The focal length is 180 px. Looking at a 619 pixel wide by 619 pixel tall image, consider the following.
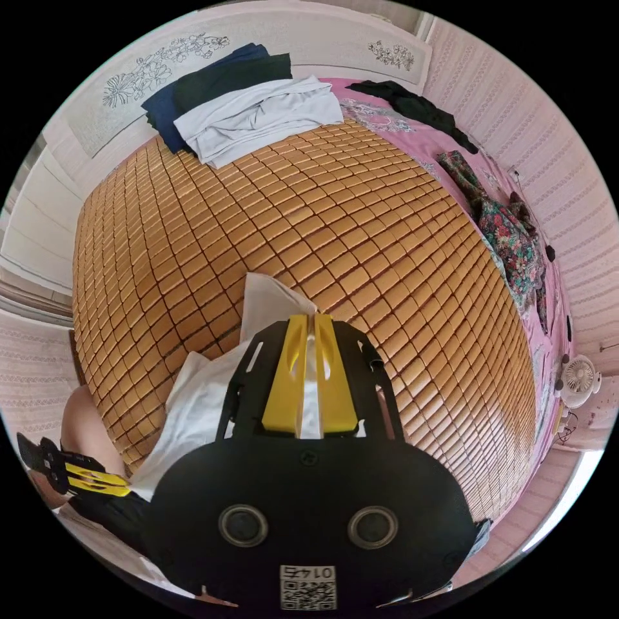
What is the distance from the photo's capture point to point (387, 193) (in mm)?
239

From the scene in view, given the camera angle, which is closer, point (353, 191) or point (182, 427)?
point (182, 427)

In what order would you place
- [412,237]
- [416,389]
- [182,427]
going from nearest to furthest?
[182,427] → [416,389] → [412,237]

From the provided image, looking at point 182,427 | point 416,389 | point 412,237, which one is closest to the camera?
point 182,427

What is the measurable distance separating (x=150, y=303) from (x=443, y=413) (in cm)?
43.0

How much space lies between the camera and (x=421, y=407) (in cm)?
18.9

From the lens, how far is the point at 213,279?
0.197m

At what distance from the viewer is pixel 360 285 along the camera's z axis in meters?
0.207

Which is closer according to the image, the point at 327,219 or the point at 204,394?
the point at 204,394

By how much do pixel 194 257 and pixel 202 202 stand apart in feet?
0.321

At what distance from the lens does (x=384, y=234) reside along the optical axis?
0.731 ft

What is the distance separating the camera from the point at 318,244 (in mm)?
211

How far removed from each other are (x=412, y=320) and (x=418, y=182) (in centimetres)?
28.2

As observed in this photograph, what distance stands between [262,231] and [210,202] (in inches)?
4.30

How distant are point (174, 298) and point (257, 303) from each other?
0.113m

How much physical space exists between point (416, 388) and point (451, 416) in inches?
3.64

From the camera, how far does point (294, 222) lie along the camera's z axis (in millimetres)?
215

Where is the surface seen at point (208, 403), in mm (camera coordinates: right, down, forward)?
(-108, 94, 162)

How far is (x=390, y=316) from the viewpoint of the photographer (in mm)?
204

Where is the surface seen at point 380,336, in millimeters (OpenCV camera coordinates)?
(82, 25, 199)

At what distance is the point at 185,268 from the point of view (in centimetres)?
19.5

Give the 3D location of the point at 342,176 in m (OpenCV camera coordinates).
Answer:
(0.054, -0.222, 0.238)

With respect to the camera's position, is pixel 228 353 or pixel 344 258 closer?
pixel 228 353
